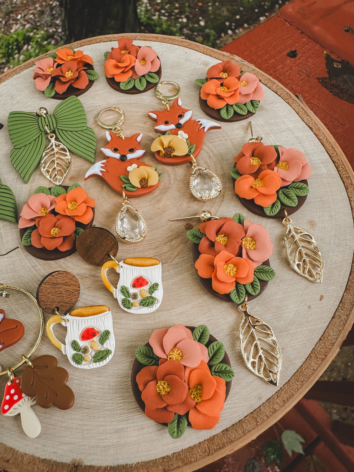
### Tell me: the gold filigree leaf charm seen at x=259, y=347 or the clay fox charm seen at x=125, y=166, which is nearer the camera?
The gold filigree leaf charm

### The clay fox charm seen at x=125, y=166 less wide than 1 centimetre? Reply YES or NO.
NO

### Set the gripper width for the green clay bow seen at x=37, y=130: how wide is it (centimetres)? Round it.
4 centimetres

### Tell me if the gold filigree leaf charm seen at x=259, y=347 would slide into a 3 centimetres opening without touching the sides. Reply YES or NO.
YES

